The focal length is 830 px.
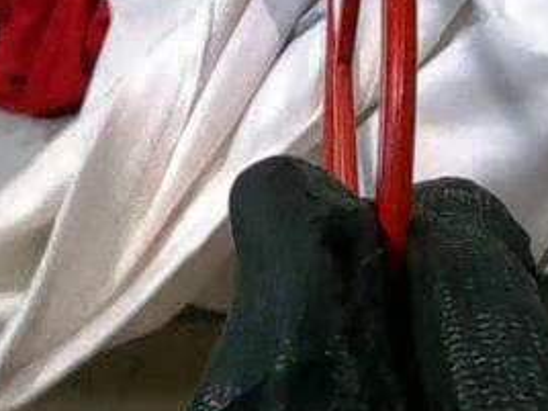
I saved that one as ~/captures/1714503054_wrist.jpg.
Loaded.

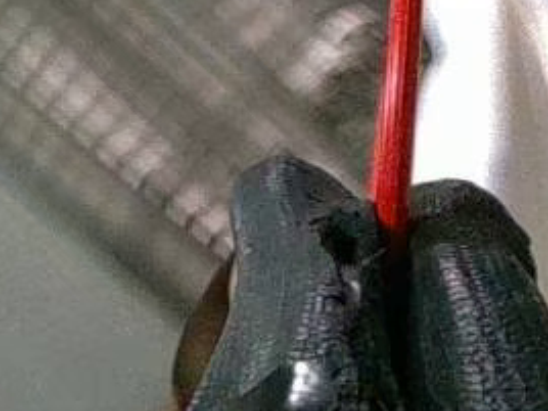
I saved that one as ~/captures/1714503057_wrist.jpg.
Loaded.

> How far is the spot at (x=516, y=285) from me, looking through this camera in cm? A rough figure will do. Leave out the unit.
7
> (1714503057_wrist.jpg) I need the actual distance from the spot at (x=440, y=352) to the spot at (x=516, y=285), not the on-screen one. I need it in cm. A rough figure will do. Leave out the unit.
1
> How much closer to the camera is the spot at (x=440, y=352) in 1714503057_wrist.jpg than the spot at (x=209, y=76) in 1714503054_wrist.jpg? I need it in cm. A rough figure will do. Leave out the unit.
18
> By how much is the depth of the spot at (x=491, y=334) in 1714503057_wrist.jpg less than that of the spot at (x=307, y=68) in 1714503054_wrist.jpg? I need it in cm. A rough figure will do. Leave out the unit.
18
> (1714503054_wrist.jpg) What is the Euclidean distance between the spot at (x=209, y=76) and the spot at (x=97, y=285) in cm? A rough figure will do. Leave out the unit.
7
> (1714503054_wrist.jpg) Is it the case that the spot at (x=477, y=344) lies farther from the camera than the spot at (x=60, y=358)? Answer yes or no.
no
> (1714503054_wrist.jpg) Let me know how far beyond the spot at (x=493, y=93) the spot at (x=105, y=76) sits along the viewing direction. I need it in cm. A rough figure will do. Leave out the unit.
14
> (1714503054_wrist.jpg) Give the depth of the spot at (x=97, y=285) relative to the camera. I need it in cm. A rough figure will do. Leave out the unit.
24
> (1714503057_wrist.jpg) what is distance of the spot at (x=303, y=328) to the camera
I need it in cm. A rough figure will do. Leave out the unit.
7
